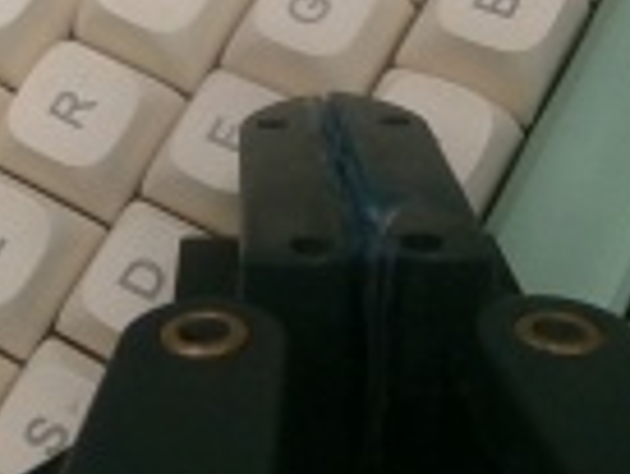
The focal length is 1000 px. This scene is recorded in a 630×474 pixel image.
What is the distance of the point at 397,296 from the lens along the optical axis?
0.265ft

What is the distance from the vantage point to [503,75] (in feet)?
0.37

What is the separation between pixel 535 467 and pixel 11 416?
0.195 feet

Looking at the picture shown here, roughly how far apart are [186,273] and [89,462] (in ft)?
0.11

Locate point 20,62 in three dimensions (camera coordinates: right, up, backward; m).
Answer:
(-0.036, 0.021, -0.119)

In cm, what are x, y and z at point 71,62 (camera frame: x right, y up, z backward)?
(-2.9, 2.1, -11.7)

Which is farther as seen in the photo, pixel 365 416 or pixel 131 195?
pixel 131 195

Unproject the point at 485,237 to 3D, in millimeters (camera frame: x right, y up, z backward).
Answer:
(14, 0, -83)

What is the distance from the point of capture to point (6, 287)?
10.9 centimetres

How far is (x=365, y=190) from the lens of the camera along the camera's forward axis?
88 mm

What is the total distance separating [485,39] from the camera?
113 mm

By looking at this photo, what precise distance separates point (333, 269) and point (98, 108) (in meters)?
0.05

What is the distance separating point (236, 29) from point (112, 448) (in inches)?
2.68

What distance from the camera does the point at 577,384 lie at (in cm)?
7.2

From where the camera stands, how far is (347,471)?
8.7 centimetres

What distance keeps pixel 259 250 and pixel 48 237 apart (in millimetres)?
38

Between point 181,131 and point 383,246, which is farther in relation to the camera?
point 181,131

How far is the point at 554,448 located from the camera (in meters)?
0.07

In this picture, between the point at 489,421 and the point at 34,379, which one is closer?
the point at 489,421

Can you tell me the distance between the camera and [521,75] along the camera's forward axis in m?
0.11
